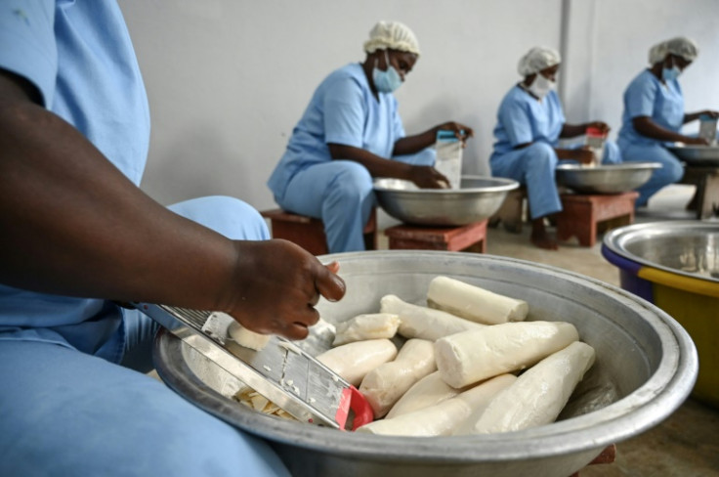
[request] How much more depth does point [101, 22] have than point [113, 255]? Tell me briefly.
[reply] 108 millimetres.
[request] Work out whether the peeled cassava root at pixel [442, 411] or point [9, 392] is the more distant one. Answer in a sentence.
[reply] It's the peeled cassava root at pixel [442, 411].
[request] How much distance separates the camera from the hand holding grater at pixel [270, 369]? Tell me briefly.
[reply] Looks like 592 millimetres.
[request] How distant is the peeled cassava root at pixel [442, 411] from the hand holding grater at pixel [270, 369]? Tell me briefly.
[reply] 182 millimetres or so.
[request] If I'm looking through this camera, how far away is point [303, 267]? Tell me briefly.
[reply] 540 millimetres, roughly.
